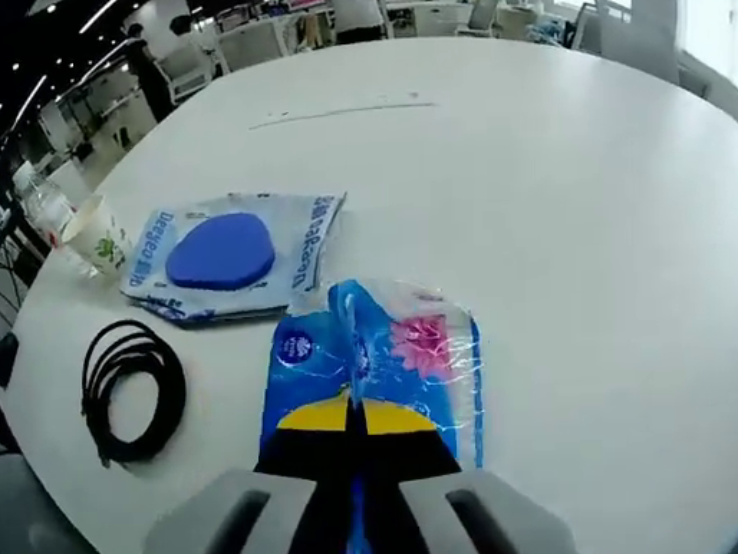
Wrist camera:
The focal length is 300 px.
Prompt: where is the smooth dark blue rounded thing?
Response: on top of the pale blue and white packet

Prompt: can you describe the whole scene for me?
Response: it's a big white round table in an office, with plastic packs, a coiled black cable, a paper cup and a clear bottle on the left side. a gripper with black and yellow tips reaches in from the bottom. there are chairs, desks and people in the background.

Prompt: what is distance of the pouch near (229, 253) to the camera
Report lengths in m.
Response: About 0.227 m.

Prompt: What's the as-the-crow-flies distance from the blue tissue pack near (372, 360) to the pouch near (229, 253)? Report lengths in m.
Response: About 0.169 m.

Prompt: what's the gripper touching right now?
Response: a shiny blue plastic pack

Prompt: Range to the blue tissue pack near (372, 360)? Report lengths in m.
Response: About 0.115 m.

